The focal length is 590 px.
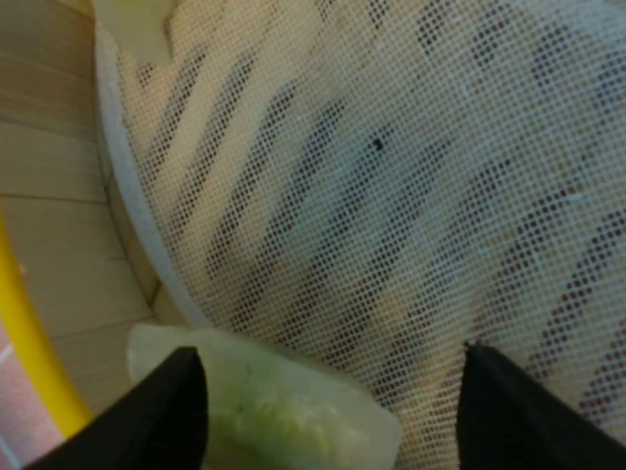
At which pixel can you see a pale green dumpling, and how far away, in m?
(283, 411), 0.117 m

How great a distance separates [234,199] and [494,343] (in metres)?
0.071

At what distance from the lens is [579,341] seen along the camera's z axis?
123 millimetres

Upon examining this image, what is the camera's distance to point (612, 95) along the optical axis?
0.406 ft

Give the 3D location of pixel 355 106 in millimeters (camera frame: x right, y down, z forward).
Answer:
(10, -30, 140)

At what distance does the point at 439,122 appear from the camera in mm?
134

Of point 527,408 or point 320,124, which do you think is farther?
point 320,124

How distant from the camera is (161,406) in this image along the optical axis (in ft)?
0.300

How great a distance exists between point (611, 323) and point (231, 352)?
0.258ft

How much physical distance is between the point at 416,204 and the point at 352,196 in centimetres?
1.5

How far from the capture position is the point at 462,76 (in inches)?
5.23

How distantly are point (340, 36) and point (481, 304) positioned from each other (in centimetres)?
7.1

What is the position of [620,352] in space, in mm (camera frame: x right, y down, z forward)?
(63, 24, 120)

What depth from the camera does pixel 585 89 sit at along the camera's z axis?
0.412ft

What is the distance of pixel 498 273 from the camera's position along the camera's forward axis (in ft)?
0.419

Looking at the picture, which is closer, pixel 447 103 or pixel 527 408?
pixel 527 408

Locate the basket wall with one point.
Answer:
(49,260)

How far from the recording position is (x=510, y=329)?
0.415 feet
